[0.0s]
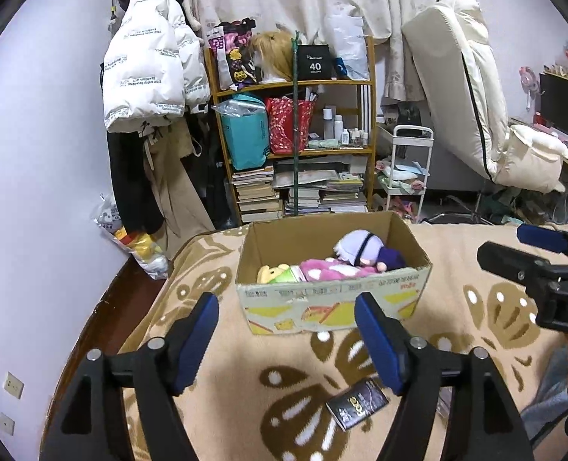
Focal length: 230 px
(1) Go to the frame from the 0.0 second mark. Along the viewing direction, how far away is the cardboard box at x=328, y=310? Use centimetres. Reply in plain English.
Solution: That's 27.7 cm.
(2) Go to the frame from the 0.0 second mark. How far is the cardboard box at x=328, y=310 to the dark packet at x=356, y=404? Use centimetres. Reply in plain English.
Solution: I get 12.9 cm.
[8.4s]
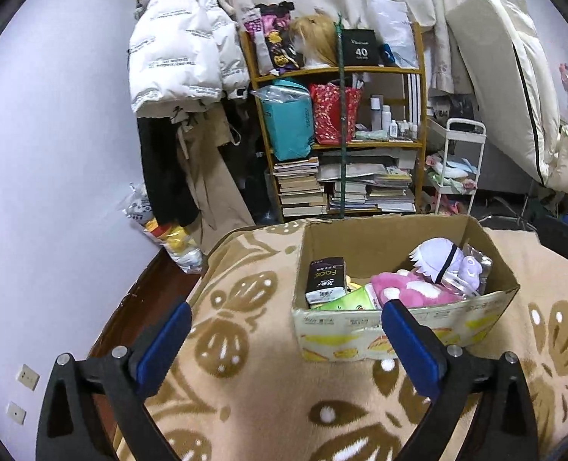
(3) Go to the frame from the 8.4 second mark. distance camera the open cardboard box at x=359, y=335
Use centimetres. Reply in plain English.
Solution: 19.5 cm.
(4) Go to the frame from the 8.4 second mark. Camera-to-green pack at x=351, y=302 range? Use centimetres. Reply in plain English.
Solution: The depth is 21.3 cm.
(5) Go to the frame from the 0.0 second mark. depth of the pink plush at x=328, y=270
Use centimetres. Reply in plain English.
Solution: The depth is 29.5 cm.
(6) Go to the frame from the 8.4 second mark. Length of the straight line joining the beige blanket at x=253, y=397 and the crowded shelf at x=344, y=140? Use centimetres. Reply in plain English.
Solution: Roughly 83.2 cm.
